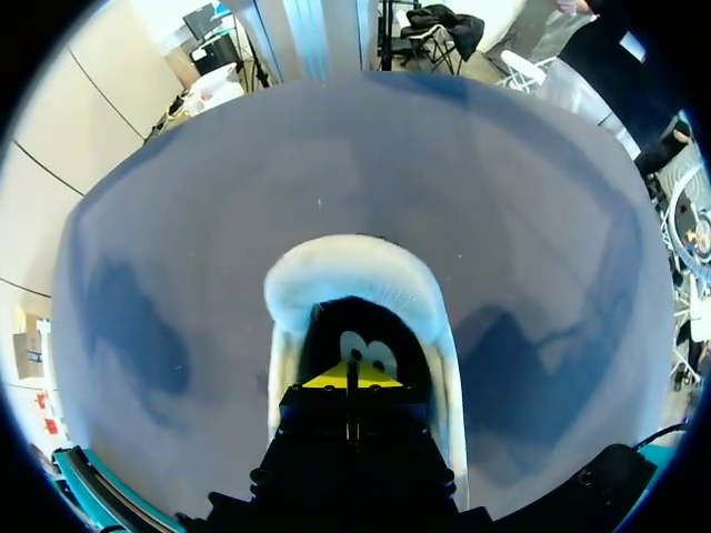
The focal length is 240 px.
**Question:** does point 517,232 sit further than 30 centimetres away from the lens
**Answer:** nope

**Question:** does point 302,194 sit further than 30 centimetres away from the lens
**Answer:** nope

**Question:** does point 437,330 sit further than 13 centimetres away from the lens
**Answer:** nope

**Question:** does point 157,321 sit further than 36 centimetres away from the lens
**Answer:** nope

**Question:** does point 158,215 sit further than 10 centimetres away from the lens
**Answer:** yep

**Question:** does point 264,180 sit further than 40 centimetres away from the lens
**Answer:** nope

